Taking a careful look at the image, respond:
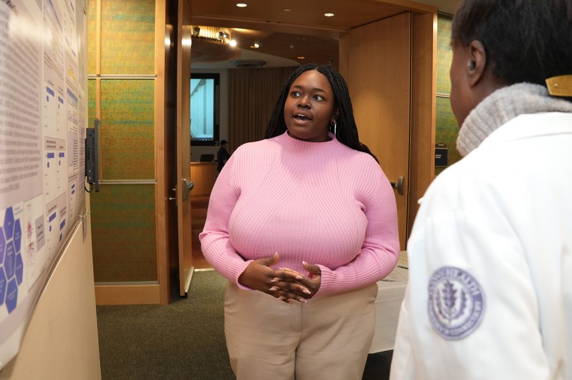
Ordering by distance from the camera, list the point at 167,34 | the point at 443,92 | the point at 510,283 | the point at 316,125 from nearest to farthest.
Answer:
the point at 510,283
the point at 316,125
the point at 167,34
the point at 443,92

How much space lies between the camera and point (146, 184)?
3.94 meters

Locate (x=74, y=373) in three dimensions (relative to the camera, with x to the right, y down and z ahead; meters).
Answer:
(-0.61, 0.53, 1.37)

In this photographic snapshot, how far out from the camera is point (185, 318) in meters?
3.80

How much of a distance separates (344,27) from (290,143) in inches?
149

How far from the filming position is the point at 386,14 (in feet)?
15.6

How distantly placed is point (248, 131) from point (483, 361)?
1443 centimetres

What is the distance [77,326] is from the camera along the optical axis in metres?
1.52

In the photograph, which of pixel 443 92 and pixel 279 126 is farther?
pixel 443 92

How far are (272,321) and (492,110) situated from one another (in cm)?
112

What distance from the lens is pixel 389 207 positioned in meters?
1.79

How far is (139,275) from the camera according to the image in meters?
4.03

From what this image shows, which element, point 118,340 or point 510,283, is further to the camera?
point 118,340

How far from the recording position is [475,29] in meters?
0.77

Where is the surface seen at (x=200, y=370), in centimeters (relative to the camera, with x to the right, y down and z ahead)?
(-53, 112, 295)

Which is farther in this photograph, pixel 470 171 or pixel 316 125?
pixel 316 125

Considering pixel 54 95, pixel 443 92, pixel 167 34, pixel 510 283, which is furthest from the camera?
pixel 443 92

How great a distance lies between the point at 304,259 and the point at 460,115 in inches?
36.5

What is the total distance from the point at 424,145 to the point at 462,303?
4.22 metres

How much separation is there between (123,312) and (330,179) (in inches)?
110

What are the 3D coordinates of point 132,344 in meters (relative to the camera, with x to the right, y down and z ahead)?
(-1.08, 1.08, 3.32)

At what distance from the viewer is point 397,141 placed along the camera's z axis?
15.8 feet

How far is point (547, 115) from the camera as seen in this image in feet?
2.36
